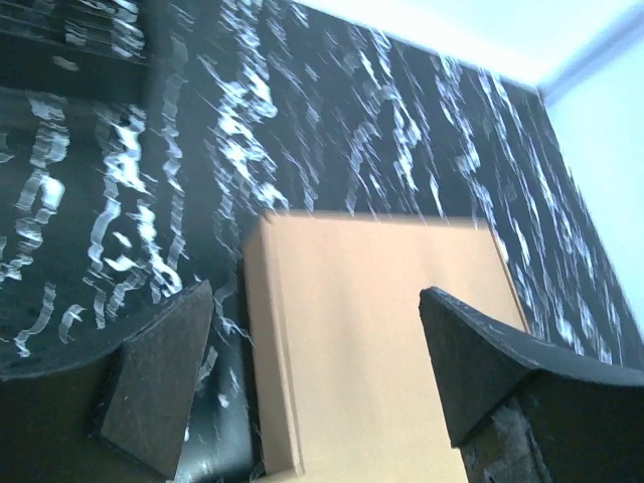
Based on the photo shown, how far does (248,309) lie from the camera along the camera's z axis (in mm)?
334

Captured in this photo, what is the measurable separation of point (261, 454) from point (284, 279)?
0.439ft

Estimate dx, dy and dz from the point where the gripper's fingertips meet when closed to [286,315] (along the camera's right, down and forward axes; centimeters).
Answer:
(-2.5, 3.1, 13.0)

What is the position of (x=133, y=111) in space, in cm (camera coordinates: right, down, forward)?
(-17.5, -12.3, 35.8)

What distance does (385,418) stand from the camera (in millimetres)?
281

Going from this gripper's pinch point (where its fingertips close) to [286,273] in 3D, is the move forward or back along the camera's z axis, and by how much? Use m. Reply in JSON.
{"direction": "forward", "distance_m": 0.144}

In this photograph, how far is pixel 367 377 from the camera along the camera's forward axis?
0.945ft

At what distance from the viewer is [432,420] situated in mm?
297

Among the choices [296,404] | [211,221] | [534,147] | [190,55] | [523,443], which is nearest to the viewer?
[523,443]

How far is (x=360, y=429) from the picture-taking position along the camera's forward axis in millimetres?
269

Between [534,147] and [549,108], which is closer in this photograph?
[534,147]

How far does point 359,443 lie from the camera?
0.265m

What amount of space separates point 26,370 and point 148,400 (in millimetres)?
31

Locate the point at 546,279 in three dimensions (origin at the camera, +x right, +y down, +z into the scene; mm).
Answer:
(309, 47, 538)

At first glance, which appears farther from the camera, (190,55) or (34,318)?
(190,55)

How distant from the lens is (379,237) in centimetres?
34.8

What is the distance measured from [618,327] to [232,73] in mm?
631

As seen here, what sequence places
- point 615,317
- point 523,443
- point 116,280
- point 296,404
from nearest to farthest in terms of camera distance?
point 523,443
point 296,404
point 116,280
point 615,317

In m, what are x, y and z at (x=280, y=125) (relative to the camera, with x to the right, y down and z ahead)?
(-0.048, -0.132, 0.432)

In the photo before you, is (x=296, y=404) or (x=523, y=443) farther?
(x=296, y=404)

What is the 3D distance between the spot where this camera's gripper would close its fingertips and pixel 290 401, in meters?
0.140

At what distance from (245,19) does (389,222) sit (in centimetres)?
32.2

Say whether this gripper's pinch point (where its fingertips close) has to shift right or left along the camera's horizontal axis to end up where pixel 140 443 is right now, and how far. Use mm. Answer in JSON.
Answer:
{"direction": "left", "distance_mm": 39}

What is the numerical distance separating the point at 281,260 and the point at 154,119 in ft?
0.639

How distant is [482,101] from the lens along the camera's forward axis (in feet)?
2.151

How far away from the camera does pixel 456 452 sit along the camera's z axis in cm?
11.0

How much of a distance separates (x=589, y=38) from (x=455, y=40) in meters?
0.262
